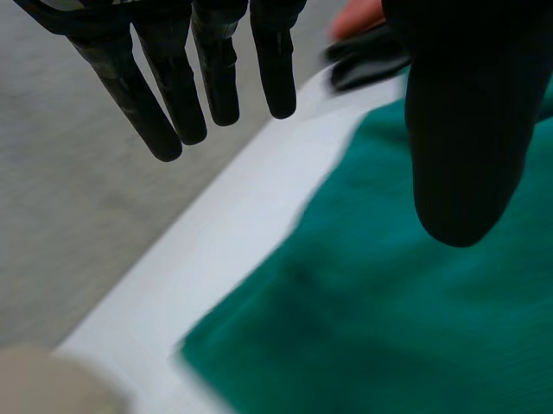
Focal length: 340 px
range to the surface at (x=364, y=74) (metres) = 0.513
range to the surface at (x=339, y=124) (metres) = 0.487
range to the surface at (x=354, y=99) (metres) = 0.525
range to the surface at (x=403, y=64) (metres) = 0.483
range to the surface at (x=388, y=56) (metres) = 0.483
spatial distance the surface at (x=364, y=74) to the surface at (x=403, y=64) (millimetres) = 58
